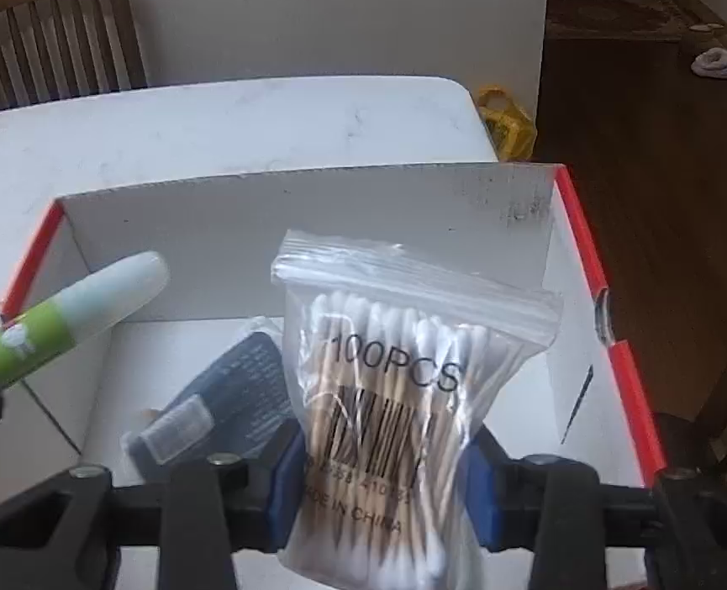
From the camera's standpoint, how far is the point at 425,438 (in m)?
0.131

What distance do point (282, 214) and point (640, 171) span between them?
5.346 ft

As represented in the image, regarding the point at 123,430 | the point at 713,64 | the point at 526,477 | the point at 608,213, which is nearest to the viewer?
the point at 526,477

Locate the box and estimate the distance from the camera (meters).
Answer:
[315,208], 0.334 meters

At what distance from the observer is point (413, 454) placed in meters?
0.130

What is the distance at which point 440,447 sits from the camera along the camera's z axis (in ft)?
0.425

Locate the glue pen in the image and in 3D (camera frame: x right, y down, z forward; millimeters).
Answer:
[63, 326], at (-97, 10, 186)

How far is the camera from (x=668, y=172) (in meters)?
1.677

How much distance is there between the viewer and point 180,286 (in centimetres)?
37.3

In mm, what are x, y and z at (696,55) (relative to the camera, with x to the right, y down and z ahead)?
(1339, -970, 2144)

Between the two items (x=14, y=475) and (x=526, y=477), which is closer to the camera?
(x=526, y=477)

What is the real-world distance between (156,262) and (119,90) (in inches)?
47.46

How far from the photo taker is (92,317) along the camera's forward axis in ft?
0.636

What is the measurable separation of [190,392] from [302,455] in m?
0.167

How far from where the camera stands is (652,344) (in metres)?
1.266

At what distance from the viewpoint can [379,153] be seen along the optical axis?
0.512 m

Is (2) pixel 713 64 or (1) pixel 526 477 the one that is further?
(2) pixel 713 64

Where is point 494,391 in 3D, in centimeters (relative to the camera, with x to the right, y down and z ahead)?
(2.9, 2.1, 13.6)

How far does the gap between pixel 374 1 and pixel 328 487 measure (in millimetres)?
1270

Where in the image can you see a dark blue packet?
[223,402]
